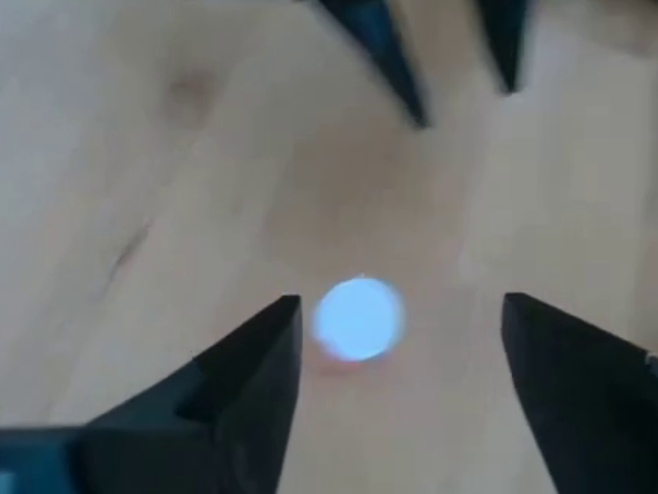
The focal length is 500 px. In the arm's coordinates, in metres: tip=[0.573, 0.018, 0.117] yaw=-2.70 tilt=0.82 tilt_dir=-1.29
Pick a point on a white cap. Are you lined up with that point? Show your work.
White cap: at (357, 320)
Going straight down, the gripper lands at: (368, 362)
Error right in the picture ≈ -0.004 m
Error up in the picture ≈ 0.013 m
Picture right, in the arm's axes = (cos(yaw), sin(yaw)) = (cos(-2.70), sin(-2.70)) = (-0.904, -0.427)
Picture up, in the arm's axes = (-sin(yaw), cos(yaw)) = (0.427, -0.904)
Move = error right × picture right + error up × picture up = -0.004 × (-0.904, -0.427) + 0.013 × (0.427, -0.904) = (0.009, -0.010) m
Goal = tip + move = (0.573, 0.018) + (0.009, -0.010) = (0.582, 0.008) m
Length of the move = √(0.009² + (-0.010)²) = 0.013 m
Lined up (within 0.02 m)? 0.013 < 0.02, so yes
